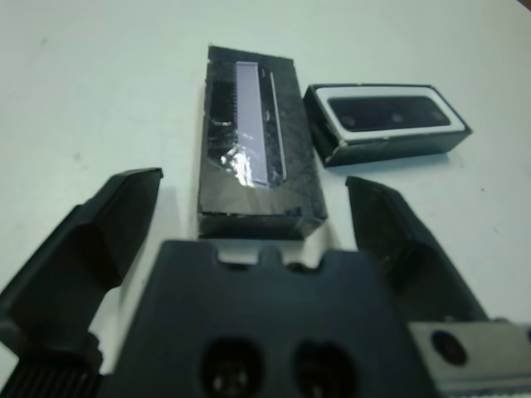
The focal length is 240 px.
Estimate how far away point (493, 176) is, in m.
0.18
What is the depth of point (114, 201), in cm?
7.8
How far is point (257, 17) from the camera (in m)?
0.22
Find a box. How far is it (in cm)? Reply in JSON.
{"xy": [260, 192], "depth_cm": 10.2}
